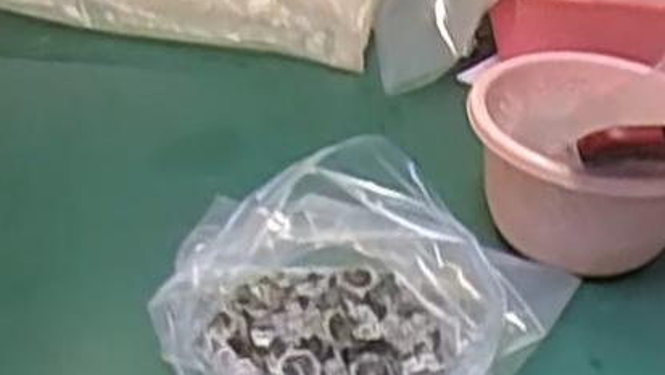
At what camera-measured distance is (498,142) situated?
622mm

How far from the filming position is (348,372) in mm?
573

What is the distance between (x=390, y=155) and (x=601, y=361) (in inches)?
6.79

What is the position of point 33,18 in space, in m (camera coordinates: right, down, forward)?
(-0.217, -0.123, 0.849)

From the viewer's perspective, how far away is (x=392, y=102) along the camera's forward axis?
31.95 inches

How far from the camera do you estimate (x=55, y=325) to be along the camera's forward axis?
60.1cm

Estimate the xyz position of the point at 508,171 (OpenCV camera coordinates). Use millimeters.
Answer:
(97, -9, 634)

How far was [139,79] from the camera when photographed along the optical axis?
32.06 inches

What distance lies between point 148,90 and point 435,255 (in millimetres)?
275

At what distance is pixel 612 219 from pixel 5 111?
1.325ft

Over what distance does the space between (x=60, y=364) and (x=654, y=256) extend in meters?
0.334

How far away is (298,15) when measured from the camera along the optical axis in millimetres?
851

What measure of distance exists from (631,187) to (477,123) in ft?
0.299

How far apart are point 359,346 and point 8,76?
1.180ft

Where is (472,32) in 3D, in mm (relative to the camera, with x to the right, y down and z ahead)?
(102, -112, 830)

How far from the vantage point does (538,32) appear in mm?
802

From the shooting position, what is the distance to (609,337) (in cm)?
62.4

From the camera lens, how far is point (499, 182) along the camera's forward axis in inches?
25.33
